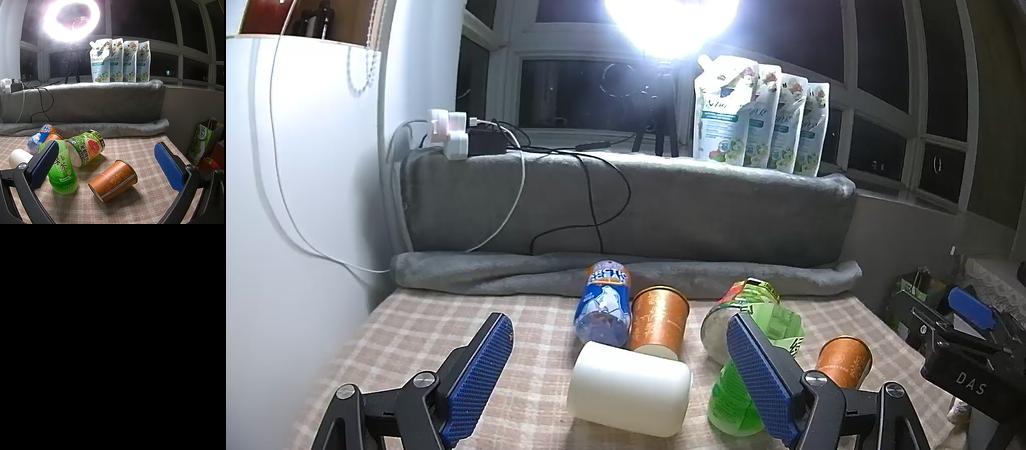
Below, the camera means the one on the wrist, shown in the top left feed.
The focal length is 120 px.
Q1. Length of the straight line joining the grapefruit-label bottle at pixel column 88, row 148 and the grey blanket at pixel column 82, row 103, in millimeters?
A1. 210 millimeters

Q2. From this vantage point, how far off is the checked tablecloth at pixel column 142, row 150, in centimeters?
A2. 36.0 centimeters

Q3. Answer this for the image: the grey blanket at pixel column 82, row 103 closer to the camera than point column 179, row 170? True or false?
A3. false

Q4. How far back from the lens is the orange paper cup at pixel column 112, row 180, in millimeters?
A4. 188 millimeters

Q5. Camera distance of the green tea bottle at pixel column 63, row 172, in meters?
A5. 0.185 meters

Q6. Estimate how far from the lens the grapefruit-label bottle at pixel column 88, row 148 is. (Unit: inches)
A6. 10.9 inches

